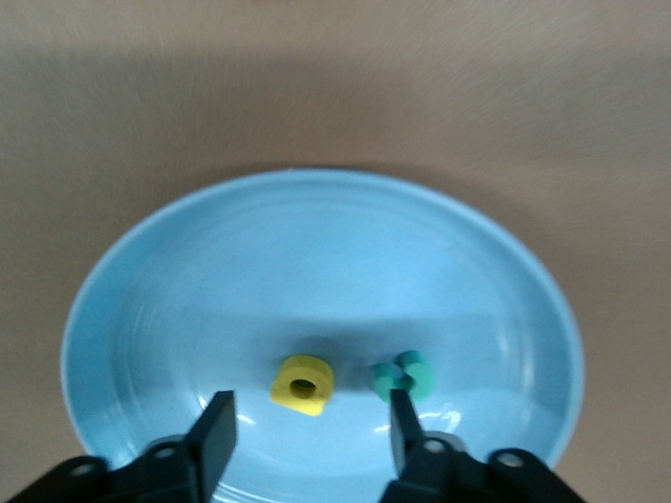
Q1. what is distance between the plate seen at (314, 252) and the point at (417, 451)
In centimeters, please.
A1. Around 7.6 centimeters.

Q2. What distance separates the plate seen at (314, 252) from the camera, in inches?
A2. Around 6.0 inches.

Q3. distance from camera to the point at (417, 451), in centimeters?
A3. Around 11.1 centimeters.

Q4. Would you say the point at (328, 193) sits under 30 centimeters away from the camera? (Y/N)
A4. Y.

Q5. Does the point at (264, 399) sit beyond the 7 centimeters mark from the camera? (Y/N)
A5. Y.

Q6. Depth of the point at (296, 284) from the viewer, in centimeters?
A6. Around 16.0 centimeters.

